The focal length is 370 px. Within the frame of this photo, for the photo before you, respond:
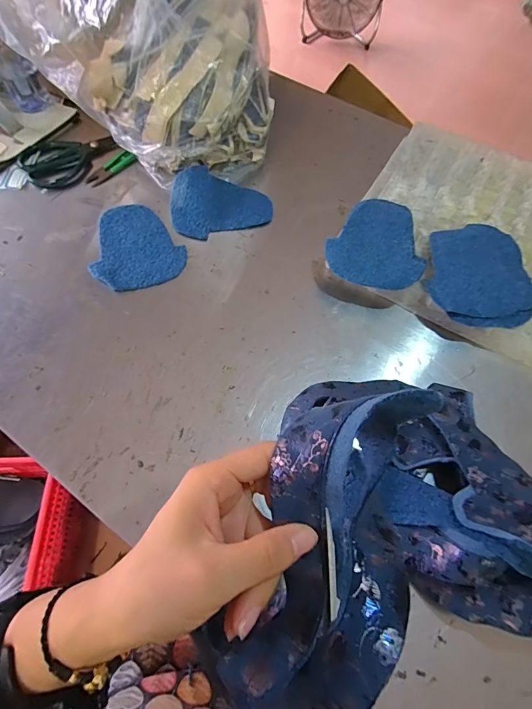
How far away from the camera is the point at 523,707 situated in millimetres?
321

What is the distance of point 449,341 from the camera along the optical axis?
0.49 m

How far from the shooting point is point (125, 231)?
0.56m

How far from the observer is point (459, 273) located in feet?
1.63

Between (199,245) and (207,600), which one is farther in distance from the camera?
(199,245)

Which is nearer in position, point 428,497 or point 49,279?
point 428,497

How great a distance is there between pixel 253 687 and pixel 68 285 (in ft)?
1.62

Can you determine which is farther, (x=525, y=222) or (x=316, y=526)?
(x=525, y=222)

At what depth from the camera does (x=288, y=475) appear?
0.19m

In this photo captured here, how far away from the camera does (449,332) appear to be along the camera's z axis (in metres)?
0.50

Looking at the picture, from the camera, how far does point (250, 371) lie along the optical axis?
1.511ft

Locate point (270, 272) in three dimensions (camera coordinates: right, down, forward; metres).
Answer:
(0.007, -0.118, 0.532)

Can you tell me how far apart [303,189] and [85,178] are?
367mm

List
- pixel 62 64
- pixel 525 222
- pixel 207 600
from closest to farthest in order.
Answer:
1. pixel 207 600
2. pixel 62 64
3. pixel 525 222

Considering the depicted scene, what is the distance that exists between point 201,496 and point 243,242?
439 mm

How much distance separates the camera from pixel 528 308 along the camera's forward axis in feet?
1.56

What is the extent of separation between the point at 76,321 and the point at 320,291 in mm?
326

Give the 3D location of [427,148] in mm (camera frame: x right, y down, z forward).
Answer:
(287, -366, 659)

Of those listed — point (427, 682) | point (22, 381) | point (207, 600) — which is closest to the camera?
point (207, 600)

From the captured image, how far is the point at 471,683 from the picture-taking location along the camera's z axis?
328 mm

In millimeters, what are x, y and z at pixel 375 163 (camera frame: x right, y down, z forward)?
(193, -338, 657)

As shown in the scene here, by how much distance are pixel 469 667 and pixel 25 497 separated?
1054 mm

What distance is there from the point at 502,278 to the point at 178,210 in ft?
1.55
